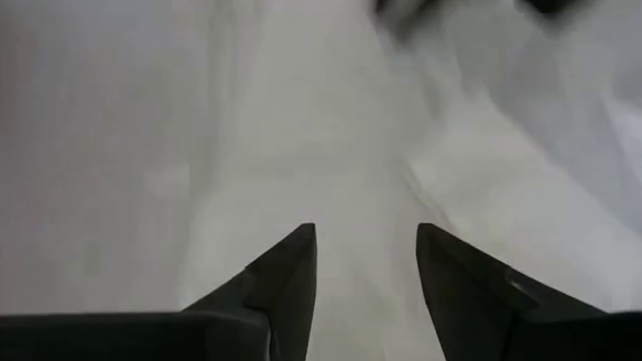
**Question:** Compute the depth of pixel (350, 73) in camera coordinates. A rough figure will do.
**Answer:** The camera is 256 mm from pixel (350, 73).

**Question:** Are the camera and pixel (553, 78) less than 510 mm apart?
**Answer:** Yep

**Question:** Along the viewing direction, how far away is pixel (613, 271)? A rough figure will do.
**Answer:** Approximately 203 mm.

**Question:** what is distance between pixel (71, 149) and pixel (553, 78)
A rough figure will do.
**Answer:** Roughly 338 mm in a straight line.

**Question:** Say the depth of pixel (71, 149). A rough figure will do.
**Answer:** Roughly 236 mm from the viewpoint.

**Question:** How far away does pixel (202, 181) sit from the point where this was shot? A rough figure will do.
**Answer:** Roughly 227 mm from the viewpoint.

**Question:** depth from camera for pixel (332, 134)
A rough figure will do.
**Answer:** 237 mm.

